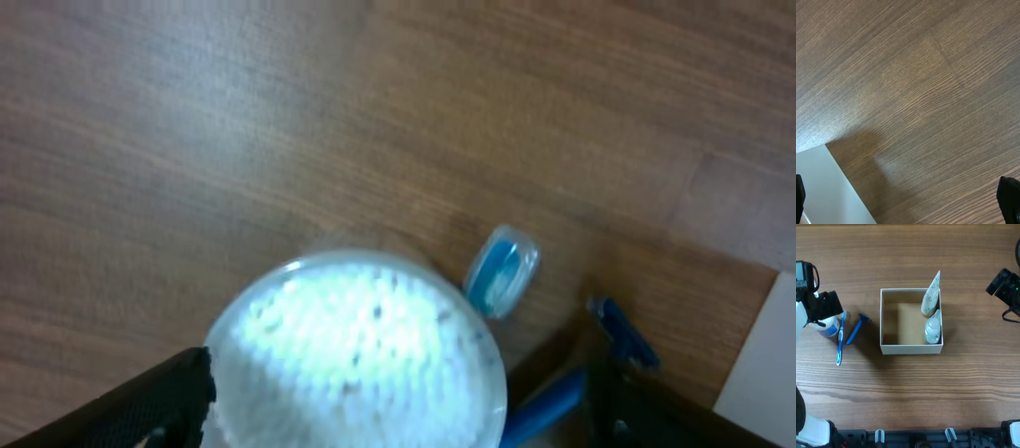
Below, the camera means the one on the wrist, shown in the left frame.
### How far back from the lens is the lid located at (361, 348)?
About 103 mm

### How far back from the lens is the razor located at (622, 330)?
About 183 mm

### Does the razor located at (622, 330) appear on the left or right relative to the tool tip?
Right

